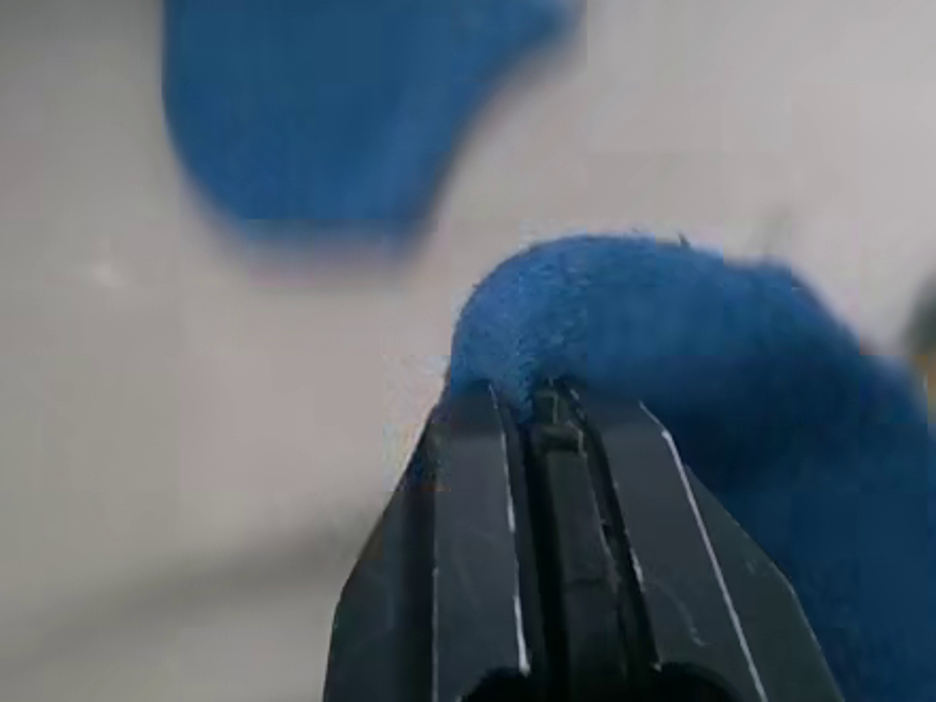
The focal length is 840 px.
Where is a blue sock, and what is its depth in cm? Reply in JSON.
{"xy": [349, 13], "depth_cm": 16.9}
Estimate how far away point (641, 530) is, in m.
0.065
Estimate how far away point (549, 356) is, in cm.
9.8
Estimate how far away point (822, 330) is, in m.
0.107
